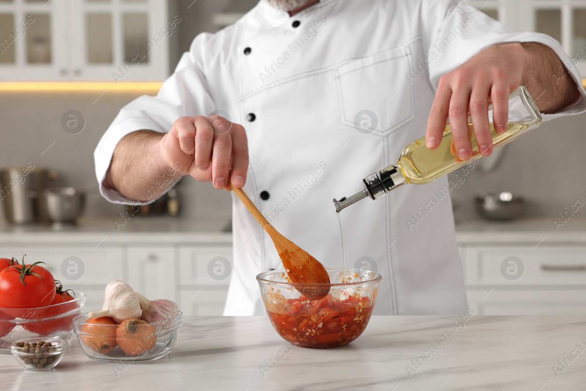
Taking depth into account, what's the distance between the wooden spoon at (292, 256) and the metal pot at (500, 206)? About 166.2 centimetres.
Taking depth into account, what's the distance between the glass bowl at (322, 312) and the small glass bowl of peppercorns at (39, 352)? About 35.5 centimetres.
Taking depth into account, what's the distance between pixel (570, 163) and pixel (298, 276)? About 200.2 centimetres.
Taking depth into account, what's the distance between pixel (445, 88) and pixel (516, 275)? About 143.8 centimetres.
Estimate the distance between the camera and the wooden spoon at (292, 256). About 109.9 centimetres from the camera.
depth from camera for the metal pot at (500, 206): It's 261.4 centimetres away.
